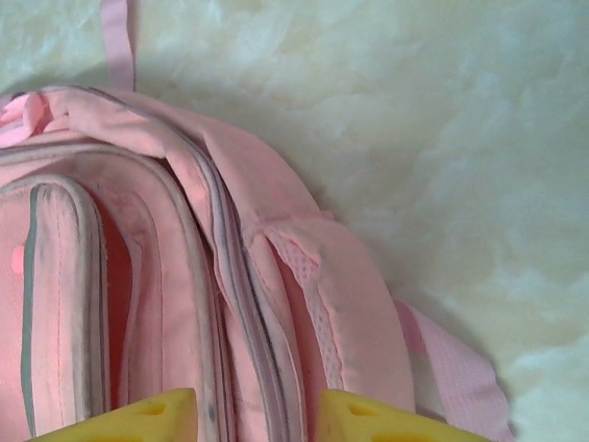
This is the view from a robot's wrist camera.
Q1. Which way should the bag at (124, 250) be pushed to move it toward the middle of the photo, right or left?
(A) left (B) right
A1. B

Q2. To hide the part of the bag at (124, 250), which half of the photo should you cover, the left or right?
(A) right (B) left
A2. B

